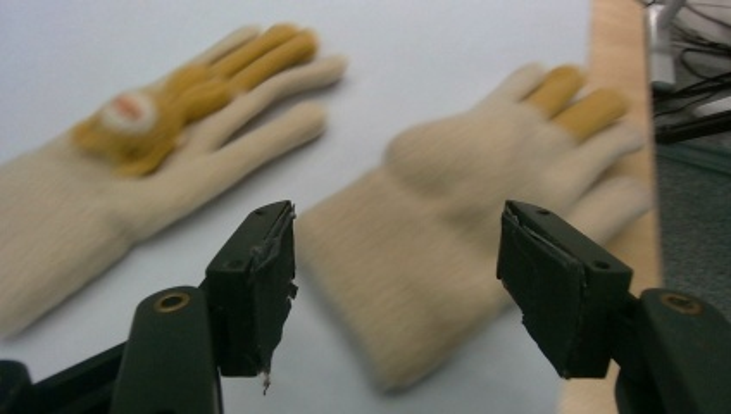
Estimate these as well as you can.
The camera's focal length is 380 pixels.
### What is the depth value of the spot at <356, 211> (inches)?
6.0in

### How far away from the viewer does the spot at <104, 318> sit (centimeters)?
14.5cm

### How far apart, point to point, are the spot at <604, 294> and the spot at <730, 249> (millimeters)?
1108mm

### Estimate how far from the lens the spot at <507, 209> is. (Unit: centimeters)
9.7cm

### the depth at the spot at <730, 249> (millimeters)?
845mm

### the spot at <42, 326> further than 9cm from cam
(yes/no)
Yes

